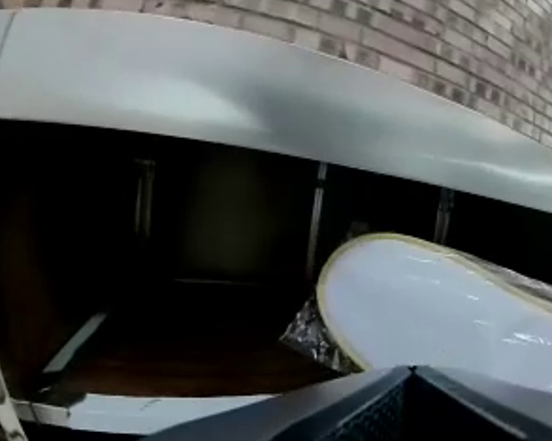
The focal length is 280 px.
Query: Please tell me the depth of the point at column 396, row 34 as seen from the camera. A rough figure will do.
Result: 69 cm.
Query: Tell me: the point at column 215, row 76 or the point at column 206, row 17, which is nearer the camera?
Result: The point at column 215, row 76.
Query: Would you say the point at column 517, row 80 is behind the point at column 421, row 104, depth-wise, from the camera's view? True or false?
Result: True.
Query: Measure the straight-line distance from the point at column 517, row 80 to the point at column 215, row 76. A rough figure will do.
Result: 113 cm.
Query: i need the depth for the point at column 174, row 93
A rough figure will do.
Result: 20 cm.
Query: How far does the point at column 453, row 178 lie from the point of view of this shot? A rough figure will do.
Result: 22 cm.
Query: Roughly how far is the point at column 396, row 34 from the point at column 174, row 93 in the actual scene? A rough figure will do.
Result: 77 cm.
